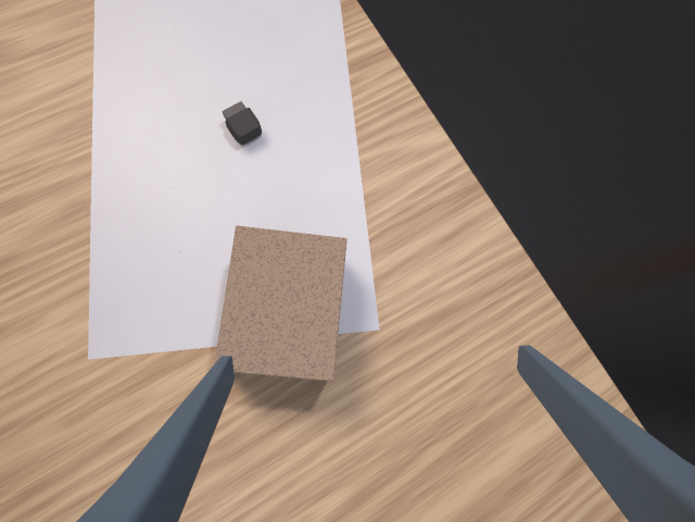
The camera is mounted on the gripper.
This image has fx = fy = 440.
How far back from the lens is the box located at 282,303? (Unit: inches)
13.6

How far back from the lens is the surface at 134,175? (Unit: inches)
16.6

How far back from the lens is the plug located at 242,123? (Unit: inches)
16.7

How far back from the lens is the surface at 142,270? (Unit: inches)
15.9

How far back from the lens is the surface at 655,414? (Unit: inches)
46.8

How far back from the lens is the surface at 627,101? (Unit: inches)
55.4

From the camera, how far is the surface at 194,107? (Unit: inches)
17.5

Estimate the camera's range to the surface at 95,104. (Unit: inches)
17.1

